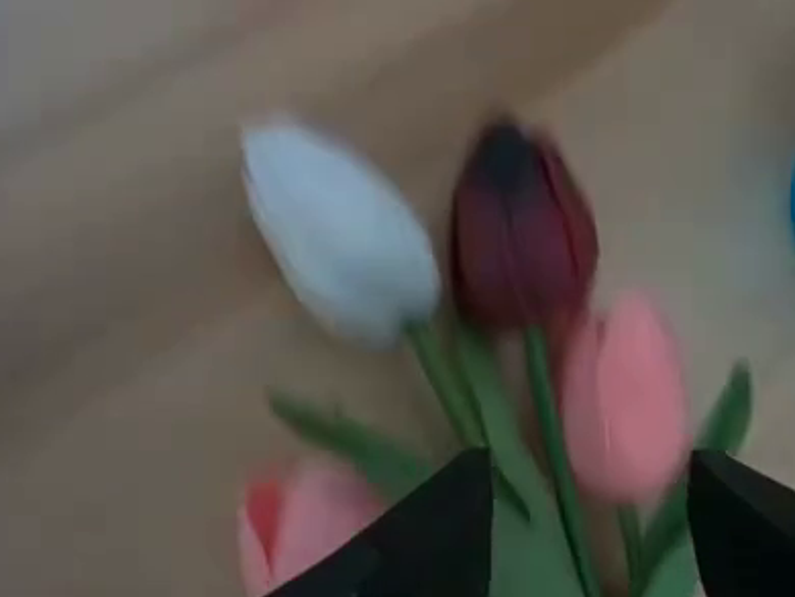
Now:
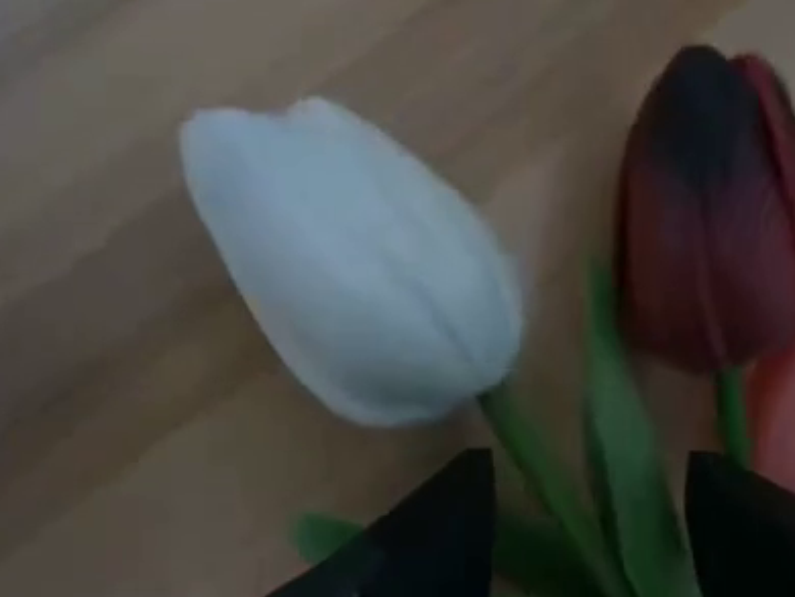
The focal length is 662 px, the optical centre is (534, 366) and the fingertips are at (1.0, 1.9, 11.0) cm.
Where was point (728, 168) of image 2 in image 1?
[521, 193]
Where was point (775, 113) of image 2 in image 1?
[551, 163]
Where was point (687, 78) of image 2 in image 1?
[495, 139]
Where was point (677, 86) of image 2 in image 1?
[489, 143]
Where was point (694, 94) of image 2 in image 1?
[499, 148]
